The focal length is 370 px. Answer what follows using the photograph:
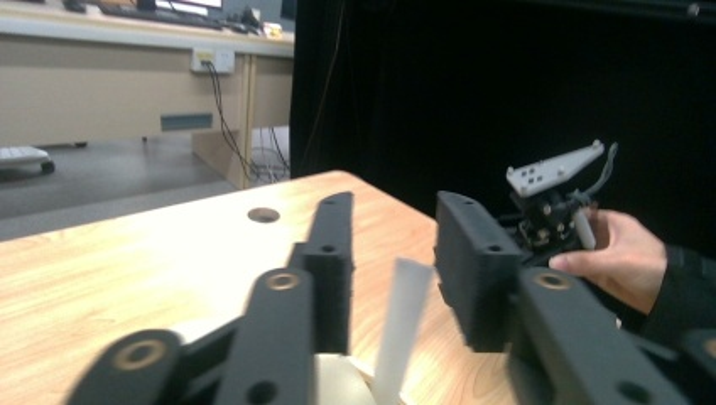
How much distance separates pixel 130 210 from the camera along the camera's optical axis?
59.94 inches

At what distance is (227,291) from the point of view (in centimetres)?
41.1

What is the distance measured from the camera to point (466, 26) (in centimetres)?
123.2

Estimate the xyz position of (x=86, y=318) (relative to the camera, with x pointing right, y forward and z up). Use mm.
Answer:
(-258, 345, -110)

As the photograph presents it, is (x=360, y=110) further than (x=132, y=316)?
Yes

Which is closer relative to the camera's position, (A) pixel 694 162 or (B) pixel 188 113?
(A) pixel 694 162

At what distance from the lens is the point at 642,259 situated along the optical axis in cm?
30.4

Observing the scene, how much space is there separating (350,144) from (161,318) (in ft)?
4.704

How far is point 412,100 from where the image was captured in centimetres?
145.7

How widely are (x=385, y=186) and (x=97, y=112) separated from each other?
3.733 feet

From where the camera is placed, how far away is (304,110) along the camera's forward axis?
1582 mm

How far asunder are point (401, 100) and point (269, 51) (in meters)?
0.631

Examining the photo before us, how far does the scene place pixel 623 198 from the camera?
1029 mm

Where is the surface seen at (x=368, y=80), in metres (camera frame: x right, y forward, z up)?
(0.046, 1.579, 0.529)

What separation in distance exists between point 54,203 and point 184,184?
505mm

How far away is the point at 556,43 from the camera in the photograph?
3.446ft

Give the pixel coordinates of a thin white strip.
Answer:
(404, 311)

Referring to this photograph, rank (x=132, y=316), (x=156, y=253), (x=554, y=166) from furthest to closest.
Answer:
(x=156, y=253), (x=132, y=316), (x=554, y=166)
